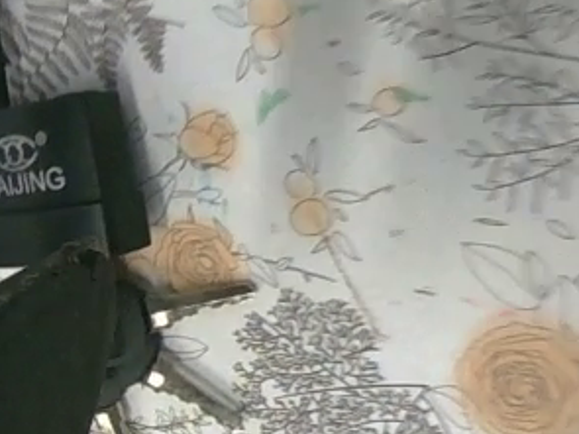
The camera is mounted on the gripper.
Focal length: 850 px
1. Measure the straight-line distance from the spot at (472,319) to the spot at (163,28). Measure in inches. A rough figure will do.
Close to 5 inches.
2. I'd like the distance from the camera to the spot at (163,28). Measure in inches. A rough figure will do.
Roughly 10 inches.
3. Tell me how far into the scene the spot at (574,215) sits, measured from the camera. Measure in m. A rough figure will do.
Roughly 0.22 meters.
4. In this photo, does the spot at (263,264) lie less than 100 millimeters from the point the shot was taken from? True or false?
false
